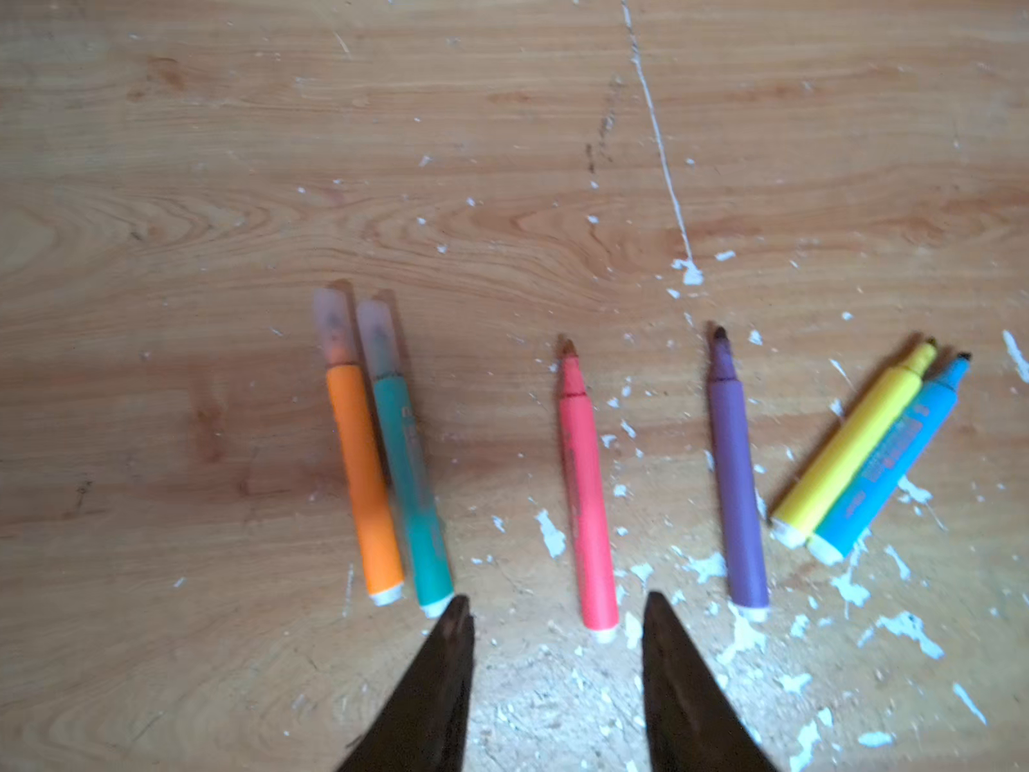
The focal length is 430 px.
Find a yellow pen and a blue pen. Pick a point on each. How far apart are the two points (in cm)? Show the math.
Yellow pen: at (822, 484), depth: about 19.7 cm
Blue pen: at (856, 507), depth: about 19.4 cm
Difference in the image plane: about 1.7 cm
Depth difference = 19.7 - 19.4 = 0.3 cm
Total distance = sqrt(difference in the image plane^2 + depth difference^2) = sqrt(1.7^2 + 0.3^2) = 1.7 cm
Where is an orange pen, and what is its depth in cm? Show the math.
Pixel: (346, 384)
Edges: (328, 288), (389, 602)
Size in the image = sqrt((389 - 328)^2 + (602 - 288)^2) = 320 px
Real size: about 13.6 cm
Depth = focal length * real size / size in the image = 430 * 13.6 / 320 = 18.3 cm
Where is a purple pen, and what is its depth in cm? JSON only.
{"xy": [732, 454], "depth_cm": 19.8}
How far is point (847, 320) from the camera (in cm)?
22.4
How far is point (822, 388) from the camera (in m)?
0.218
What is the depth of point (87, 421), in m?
0.202
